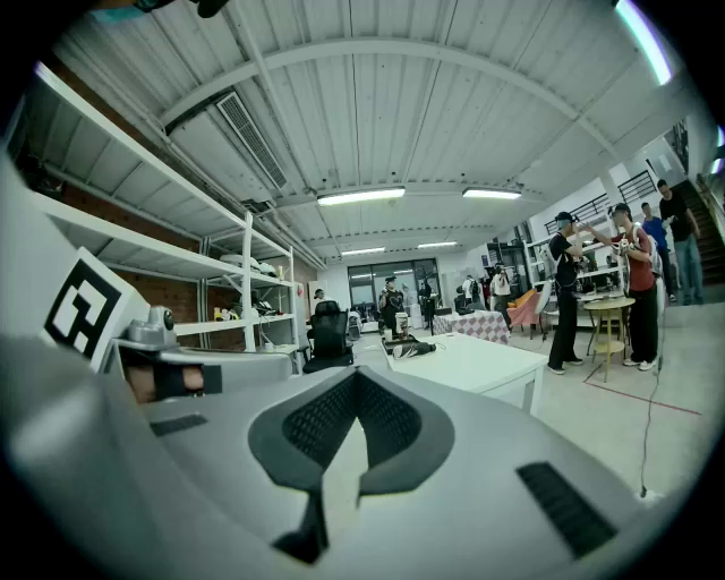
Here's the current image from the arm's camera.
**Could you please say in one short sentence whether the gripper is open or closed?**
The gripper appears to be closed, with its fingers meeting at the tip.

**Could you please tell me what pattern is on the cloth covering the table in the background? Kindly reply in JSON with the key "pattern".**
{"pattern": "checkered"}

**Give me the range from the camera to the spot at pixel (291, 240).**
10.9 ft

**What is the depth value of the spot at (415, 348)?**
2.7 ft

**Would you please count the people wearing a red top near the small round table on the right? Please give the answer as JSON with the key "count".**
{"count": 1}

